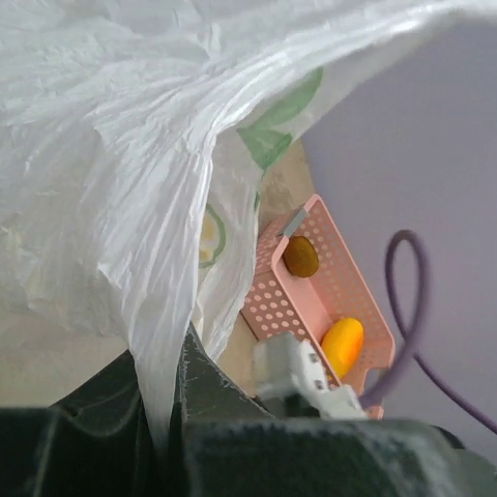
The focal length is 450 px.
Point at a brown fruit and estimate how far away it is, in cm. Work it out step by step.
Location: (300, 254)
Edges: (301, 236), (301, 276)
Apparent size = 276 − 236 = 40 px
True size ≈ 6.1 cm
Distance from the camera = focal length × true size ÷ apparent size = 450 × 6.1 ÷ 40 = 68.6 cm
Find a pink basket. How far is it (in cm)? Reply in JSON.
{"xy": [294, 316], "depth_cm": 53.3}
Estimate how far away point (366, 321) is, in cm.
72.4
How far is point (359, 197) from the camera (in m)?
0.818
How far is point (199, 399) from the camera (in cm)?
8.3
